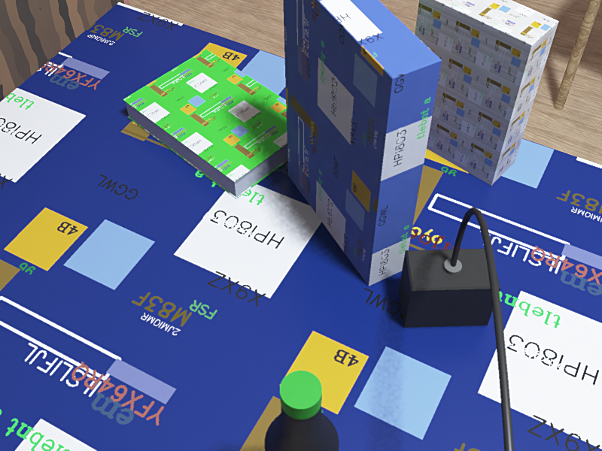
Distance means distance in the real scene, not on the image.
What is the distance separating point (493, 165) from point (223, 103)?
0.368 m

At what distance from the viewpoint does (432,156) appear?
0.986 meters

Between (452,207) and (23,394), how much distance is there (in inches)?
21.42

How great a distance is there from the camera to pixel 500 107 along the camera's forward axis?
2.825 feet

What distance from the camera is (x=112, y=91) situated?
3.523 feet

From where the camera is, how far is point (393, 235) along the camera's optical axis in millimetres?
799

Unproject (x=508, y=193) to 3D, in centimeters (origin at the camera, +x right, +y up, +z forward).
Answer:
(26.5, 4.1, 94.3)

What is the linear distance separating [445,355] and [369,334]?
0.278ft

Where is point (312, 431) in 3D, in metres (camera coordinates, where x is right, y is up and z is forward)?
(0.009, -0.152, 0.543)

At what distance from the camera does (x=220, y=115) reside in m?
0.991

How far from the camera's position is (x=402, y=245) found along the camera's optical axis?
0.825m

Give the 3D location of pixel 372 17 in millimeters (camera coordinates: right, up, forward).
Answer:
(65, 189, 669)

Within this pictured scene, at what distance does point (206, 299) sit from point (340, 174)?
211 millimetres

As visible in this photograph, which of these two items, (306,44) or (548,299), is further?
(548,299)

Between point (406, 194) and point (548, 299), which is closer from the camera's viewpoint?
point (406, 194)

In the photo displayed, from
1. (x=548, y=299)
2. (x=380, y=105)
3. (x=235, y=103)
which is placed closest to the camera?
(x=380, y=105)

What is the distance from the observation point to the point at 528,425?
0.745 meters

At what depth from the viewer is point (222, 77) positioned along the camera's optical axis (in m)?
1.042

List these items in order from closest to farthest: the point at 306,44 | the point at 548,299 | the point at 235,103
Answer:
the point at 306,44 < the point at 548,299 < the point at 235,103

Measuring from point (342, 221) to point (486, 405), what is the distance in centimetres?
25.6

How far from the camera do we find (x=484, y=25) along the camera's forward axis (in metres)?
0.806

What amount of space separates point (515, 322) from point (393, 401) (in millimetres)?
171
